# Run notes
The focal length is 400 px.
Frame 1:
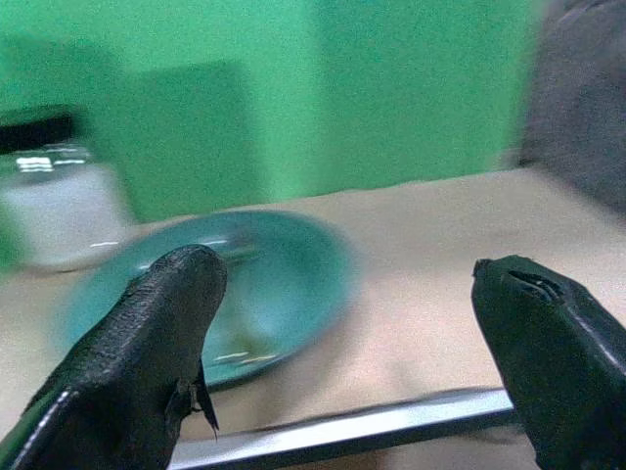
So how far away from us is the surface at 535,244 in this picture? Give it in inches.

About 15.3in from the camera.

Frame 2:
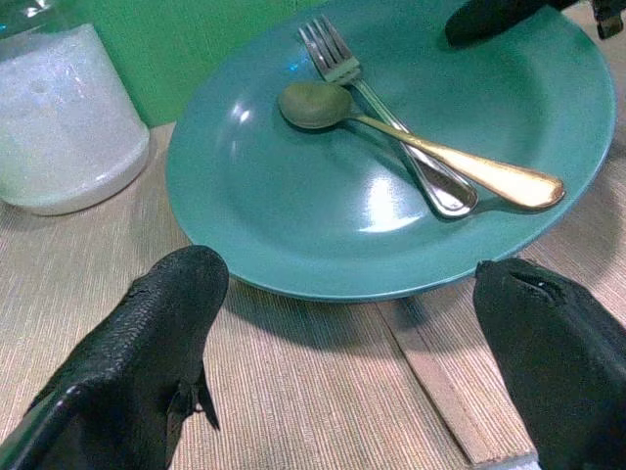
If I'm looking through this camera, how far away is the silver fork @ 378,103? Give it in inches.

The camera is 9.6in from the silver fork @ 378,103.

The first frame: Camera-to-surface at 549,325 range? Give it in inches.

Roughly 2.8in.

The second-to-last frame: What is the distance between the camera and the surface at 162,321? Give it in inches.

2.7in from the camera.

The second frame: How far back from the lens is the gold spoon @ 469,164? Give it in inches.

Roughly 6.9in from the viewpoint.

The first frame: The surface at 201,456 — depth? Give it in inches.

9.1in or so.

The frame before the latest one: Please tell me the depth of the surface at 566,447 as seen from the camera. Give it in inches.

Roughly 2.6in from the viewpoint.

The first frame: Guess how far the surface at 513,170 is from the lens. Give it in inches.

Maybe 21.3in.

